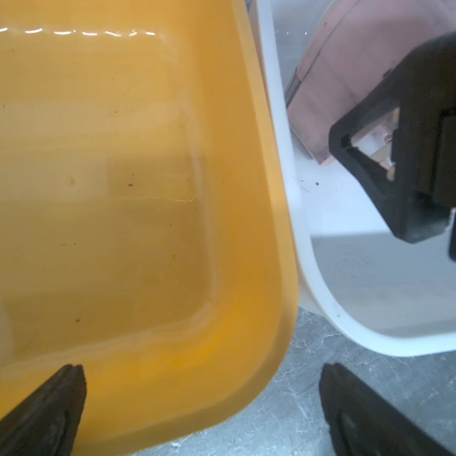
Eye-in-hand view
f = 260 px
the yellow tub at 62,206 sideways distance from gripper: 8.9 centimeters left
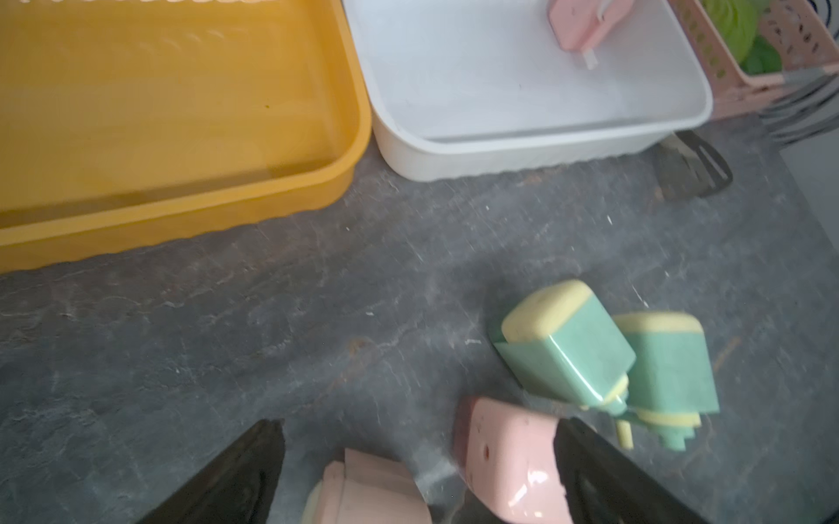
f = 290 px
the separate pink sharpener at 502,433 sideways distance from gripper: 5.0 centimeters right
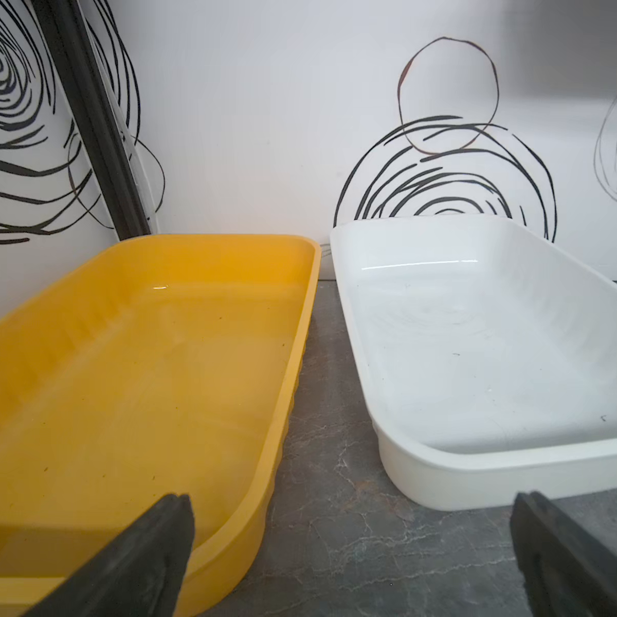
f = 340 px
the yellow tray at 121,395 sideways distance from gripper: 20.2 centimeters left
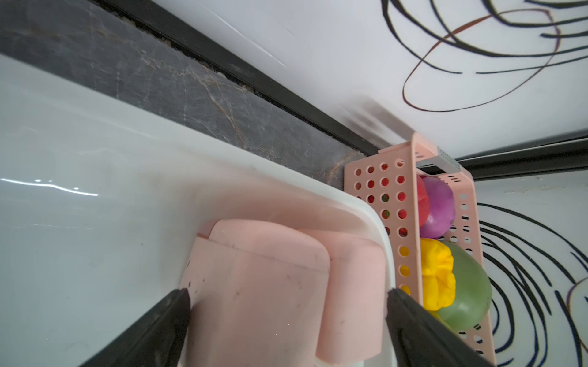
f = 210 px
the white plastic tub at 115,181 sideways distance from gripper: 9.9 centimeters left
